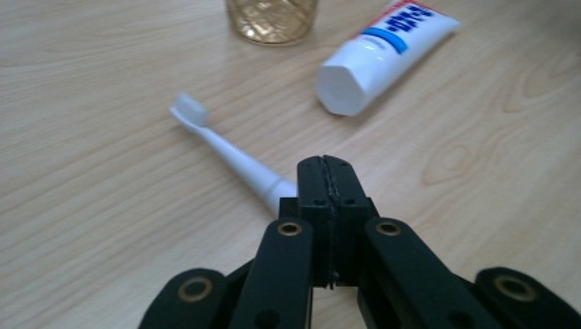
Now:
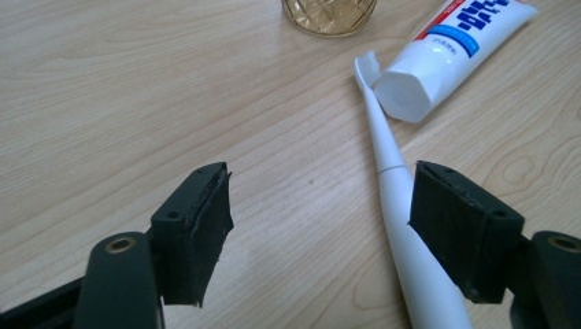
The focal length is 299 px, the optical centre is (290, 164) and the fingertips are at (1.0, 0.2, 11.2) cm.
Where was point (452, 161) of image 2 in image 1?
[393, 151]
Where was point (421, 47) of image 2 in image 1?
[353, 44]
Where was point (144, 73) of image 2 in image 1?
[84, 80]
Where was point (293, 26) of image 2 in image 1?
[239, 37]
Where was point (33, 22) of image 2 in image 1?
out of view
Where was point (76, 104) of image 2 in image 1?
[5, 110]
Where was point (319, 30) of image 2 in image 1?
[264, 40]
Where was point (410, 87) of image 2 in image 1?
[344, 79]
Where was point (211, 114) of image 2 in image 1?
[153, 116]
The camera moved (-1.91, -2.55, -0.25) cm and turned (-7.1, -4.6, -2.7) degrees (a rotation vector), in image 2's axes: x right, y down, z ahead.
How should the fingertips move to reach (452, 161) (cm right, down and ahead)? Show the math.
Match in image 1: (393, 151)
Lens distortion: small
Corrected for the turn = (393, 151) rotated by (7.1, 4.6, 2.7) degrees = (424, 118)
Parallax in y = 118 - 161 = -43 px
Pixels from centre = 118 - 164 = -46 px
Depth = (focal length * move down - pixels from centre * move ahead) / parallax = (299 * (-2.55) - (-46) * (-0.25)) / (-43) = (-762.45 - 11.5) / (-43) = -773.95 / (-43) = 18.0 cm
Right of the camera = (x - centre x) * depth / focal length = (452 - 290) * 18.0 / 299 = 9.8 cm
Down from the camera = (y - centre y) * depth / focal length = (161 - 164) * 18.0 / 299 = -0.2 cm
From the fingertips = (right, down, depth) - fingertips = (9.8, -0.2, 18.0) - (1.0, 0.2, 11.2) = (8.8, -0.4, 6.8) cm
Between the fingers? no
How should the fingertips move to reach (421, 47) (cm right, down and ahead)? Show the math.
Match in image 1: (353, 44)
Lens distortion: small
Corrected for the turn = (353, 44) rotated by (7.1, 4.6, 2.7) degrees = (390, -1)
Parallax in y = -1 - 47 = -48 px
Pixels from centre = -1 - 164 = -165 px
Depth = (focal length * move down - pixels from centre * move ahead) / parallax = (299 * (-2.55) - (-165) * (-0.25)) / (-48) = (-762.45 - 41.25) / (-48) = -803.7 / (-48) = 16.7 cm
Right of the camera = (x - centre x) * depth / focal length = (421 - 290) * 16.7 / 299 = 7.3 cm
Down from the camera = (y - centre y) * depth / focal length = (47 - 164) * 16.7 / 299 = -6.5 cm
From the fingertips = (right, down, depth) - fingertips = (7.3, -6.5, 16.7) - (1.0, 0.2, 11.2) = (6.3, -6.7, 5.5) cm
Between the fingers? no
